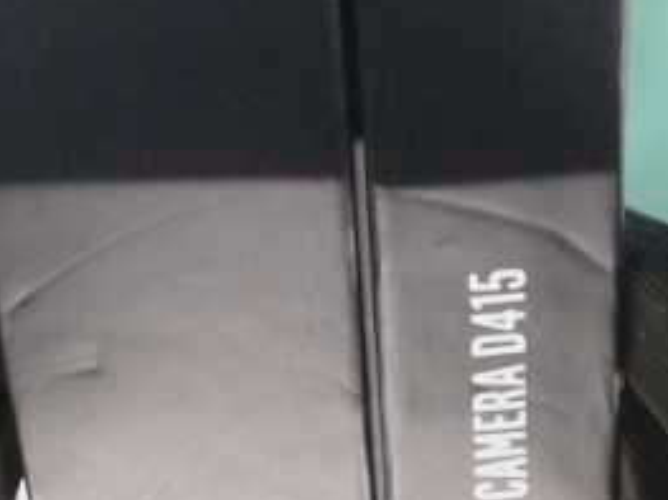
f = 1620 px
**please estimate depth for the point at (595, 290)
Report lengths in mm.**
134 millimetres

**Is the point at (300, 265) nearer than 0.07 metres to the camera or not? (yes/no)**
no

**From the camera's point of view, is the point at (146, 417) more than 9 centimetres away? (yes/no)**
yes

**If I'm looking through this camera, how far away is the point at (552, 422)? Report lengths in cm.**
14.0 centimetres

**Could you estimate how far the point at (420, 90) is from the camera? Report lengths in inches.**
4.9 inches

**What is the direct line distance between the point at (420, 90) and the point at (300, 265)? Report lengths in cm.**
1.8 centimetres

